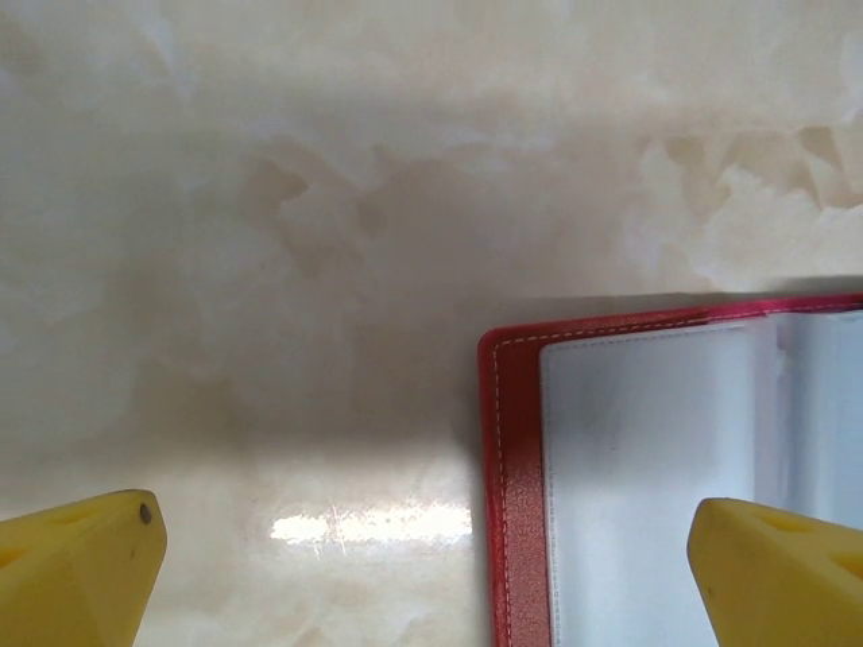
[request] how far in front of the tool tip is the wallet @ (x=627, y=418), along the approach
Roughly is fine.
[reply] 4 cm
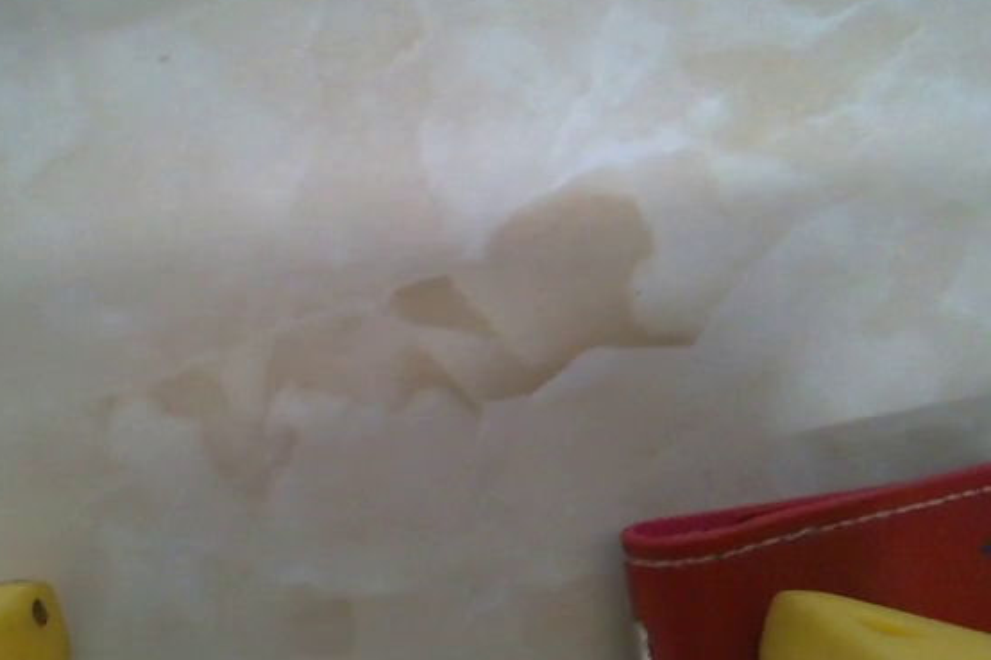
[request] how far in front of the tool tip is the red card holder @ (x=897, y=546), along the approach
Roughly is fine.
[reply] 1 cm
